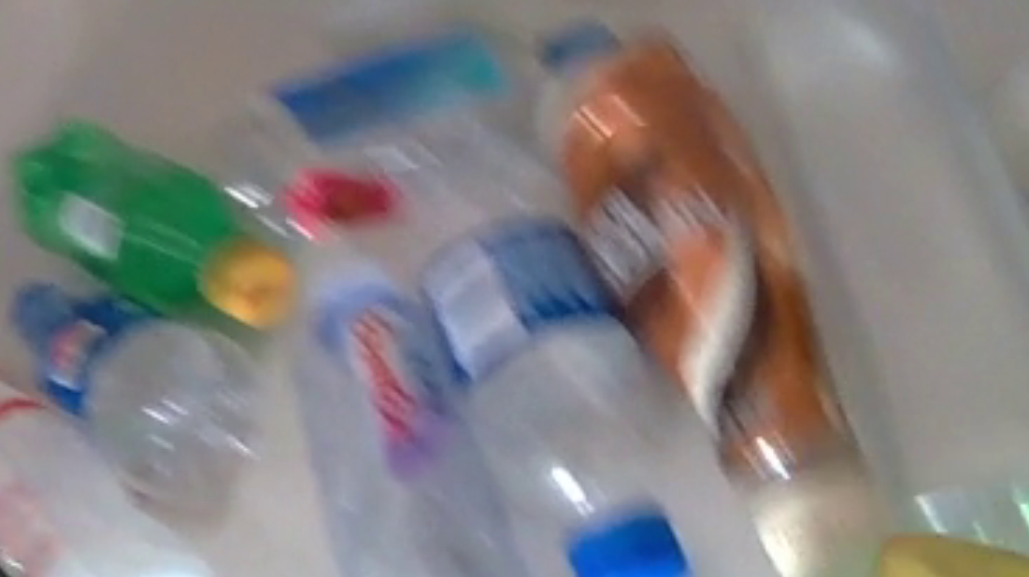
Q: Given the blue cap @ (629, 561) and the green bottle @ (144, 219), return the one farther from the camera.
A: green bottle
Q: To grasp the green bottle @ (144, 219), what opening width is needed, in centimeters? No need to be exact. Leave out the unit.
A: 6
